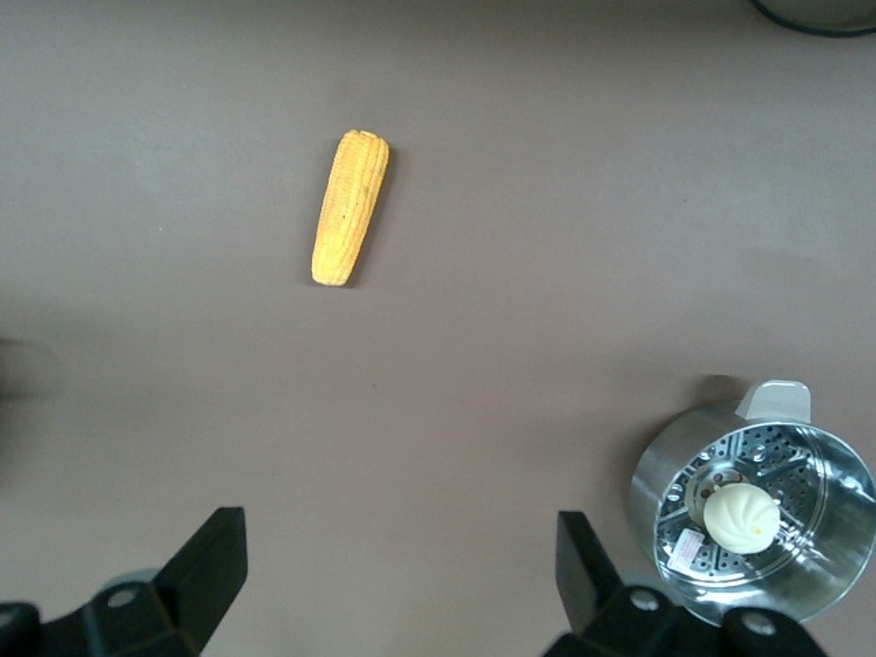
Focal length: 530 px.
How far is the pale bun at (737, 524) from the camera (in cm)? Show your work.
Physical size ~ 8.0 cm
Edges: (725, 549), (757, 486)
Size in pixels = sqrt((757 - 725)**2 + (549 - 486)**2) = 71 px
Depth = focal length * physical size / size in pixels = 530 * 8.0 / 71 = 59.7 cm
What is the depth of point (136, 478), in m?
0.61
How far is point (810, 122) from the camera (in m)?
0.56
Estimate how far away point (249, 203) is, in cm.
56.1
